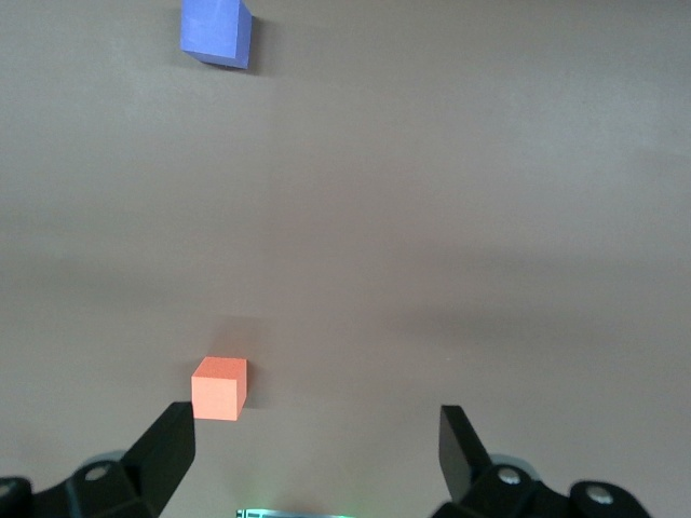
**Question:** Does the gripper move away from the orange block at pixel x=219, y=378 when it travels right?
A. No
B. Yes
**Answer:** B

**Question:** Quick check: is the end effector to the right of the blue block at pixel x=217, y=26?
A. No
B. Yes
**Answer:** B

**Question:** To land on the orange block at pixel x=219, y=378, should the blue block at pixel x=217, y=26 move up or down on screen?
A. up
B. down
**Answer:** B

